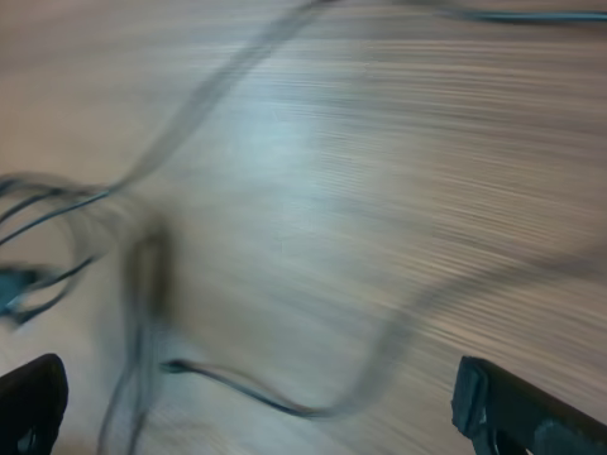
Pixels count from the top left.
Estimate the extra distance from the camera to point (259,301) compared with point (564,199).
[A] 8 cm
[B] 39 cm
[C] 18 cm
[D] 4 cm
[A]
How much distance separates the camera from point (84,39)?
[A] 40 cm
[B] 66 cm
[A]
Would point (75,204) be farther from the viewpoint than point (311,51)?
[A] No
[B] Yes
[B]
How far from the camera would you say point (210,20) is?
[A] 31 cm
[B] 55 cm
[A]
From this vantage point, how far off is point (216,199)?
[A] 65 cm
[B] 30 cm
[B]
